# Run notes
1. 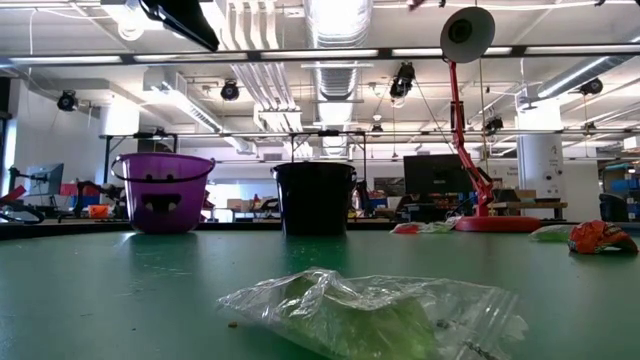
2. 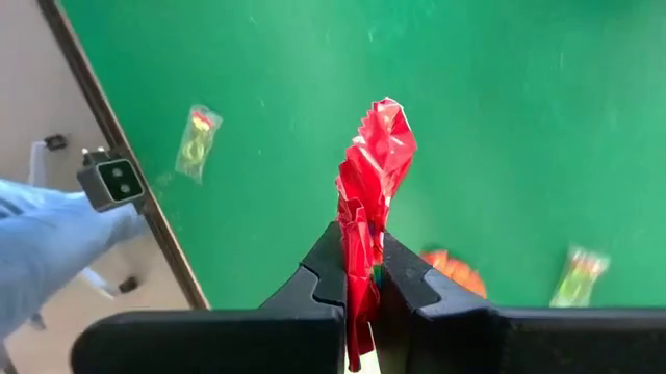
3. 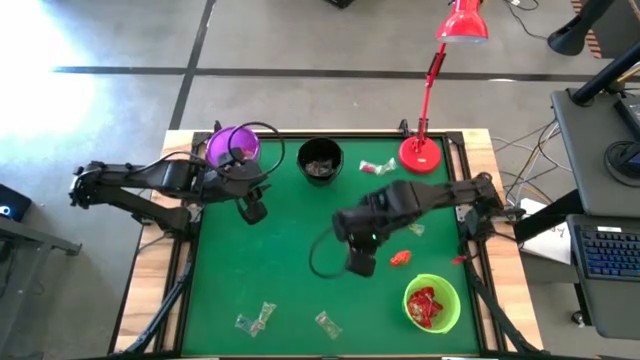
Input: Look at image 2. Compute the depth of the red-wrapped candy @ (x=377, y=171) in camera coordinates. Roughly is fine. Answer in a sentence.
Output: Relative to the camera, the red-wrapped candy @ (x=377, y=171) sits at a depth of 8 cm.
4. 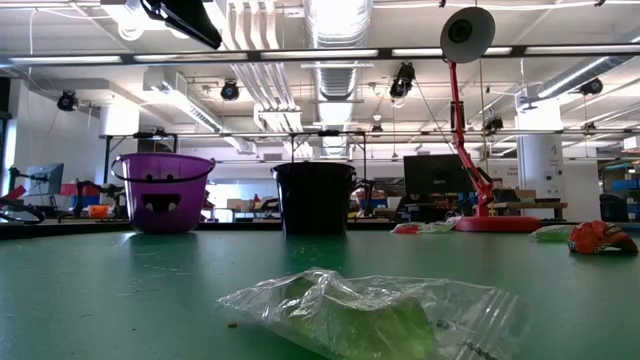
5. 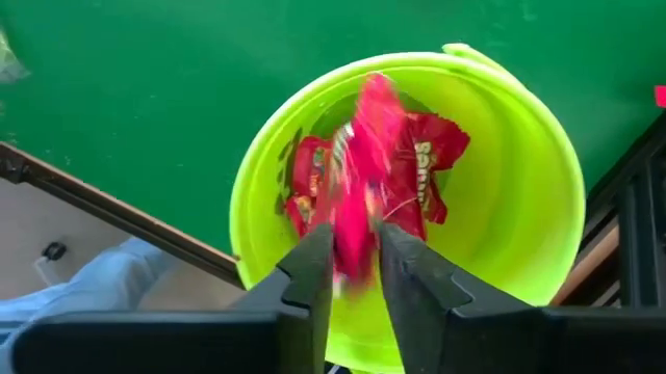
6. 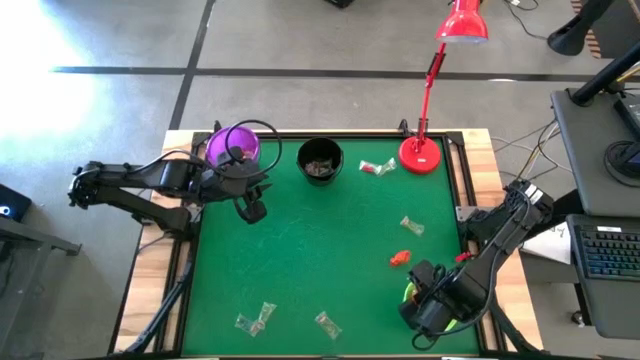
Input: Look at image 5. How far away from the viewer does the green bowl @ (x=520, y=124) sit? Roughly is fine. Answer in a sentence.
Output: Relative to the camera, the green bowl @ (x=520, y=124) sits at a depth of 14 cm.
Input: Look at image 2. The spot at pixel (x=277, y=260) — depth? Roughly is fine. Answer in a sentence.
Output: The spot at pixel (x=277, y=260) is at a depth of 37 cm.
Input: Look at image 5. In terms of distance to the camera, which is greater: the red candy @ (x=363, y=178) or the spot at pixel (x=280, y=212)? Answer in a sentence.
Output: Measured from the camera, the farther of the red candy @ (x=363, y=178) and the spot at pixel (x=280, y=212) is the spot at pixel (x=280, y=212).
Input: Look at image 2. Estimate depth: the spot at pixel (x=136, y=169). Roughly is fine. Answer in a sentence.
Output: The spot at pixel (x=136, y=169) lies at roughly 37 cm from the camera.
